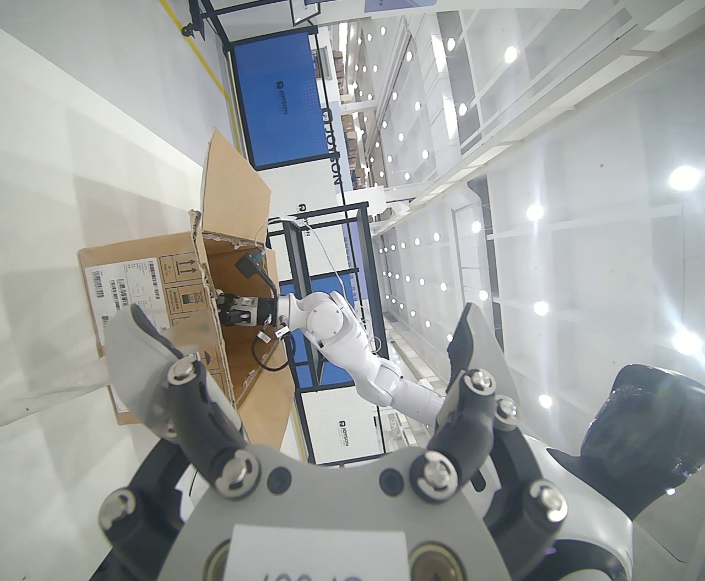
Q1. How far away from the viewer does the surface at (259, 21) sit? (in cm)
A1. 274.0 centimeters

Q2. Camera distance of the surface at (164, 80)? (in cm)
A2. 168.7 centimeters

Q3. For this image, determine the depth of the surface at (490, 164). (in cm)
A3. 472.6 centimeters

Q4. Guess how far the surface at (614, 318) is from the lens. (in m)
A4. 3.378 meters

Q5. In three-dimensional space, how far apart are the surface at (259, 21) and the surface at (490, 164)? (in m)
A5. 4.245 meters

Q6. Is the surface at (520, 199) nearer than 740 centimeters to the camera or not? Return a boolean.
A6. true

